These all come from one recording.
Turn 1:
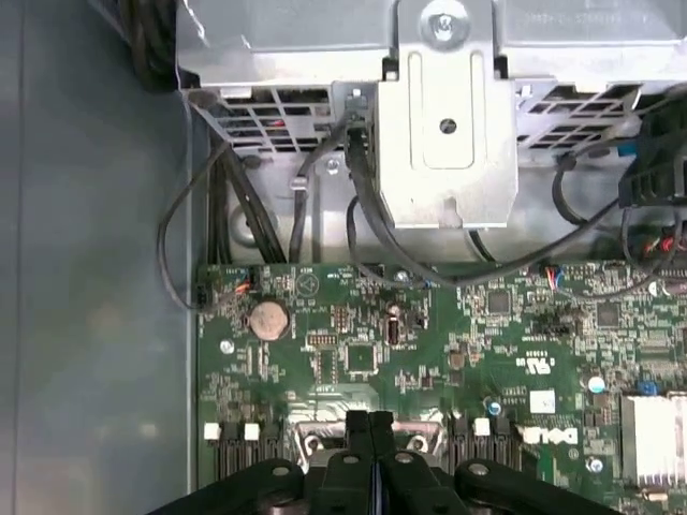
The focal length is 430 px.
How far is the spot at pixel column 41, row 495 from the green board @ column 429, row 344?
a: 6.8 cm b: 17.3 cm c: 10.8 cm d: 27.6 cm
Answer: b: 17.3 cm
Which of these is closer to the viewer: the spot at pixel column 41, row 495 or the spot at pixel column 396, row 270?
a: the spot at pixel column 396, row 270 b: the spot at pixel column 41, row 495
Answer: b: the spot at pixel column 41, row 495
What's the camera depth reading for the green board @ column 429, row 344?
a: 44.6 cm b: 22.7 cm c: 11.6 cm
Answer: b: 22.7 cm
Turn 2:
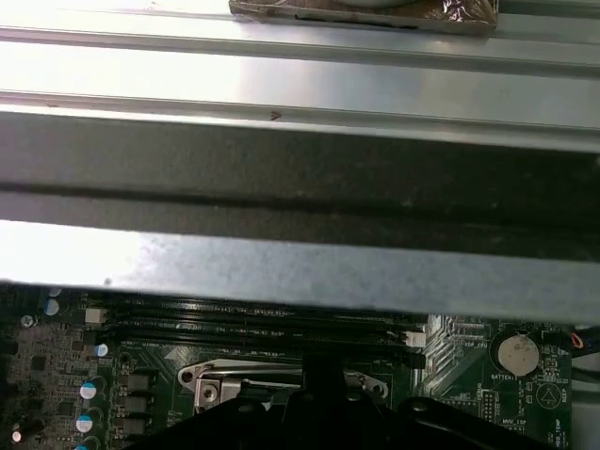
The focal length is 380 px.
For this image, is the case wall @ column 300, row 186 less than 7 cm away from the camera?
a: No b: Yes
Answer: b: Yes
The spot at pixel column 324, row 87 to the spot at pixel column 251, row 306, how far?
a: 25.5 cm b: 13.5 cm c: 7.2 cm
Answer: b: 13.5 cm
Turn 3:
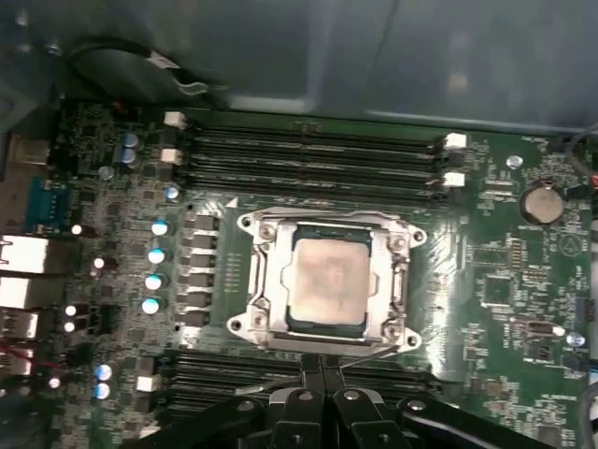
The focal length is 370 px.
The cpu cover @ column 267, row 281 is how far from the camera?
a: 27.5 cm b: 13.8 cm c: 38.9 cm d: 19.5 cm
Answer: d: 19.5 cm
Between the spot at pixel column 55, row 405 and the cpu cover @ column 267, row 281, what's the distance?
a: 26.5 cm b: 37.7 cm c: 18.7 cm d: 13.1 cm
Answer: d: 13.1 cm
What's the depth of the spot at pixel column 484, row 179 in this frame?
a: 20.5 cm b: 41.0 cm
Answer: a: 20.5 cm
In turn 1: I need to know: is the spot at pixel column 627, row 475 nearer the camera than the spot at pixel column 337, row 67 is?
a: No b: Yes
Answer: a: No
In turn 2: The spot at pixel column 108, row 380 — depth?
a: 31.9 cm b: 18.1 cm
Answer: b: 18.1 cm
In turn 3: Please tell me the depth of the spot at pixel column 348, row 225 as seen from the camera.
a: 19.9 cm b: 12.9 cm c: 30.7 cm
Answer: a: 19.9 cm
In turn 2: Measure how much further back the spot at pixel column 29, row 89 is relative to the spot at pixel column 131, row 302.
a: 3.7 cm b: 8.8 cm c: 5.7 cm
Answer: a: 3.7 cm
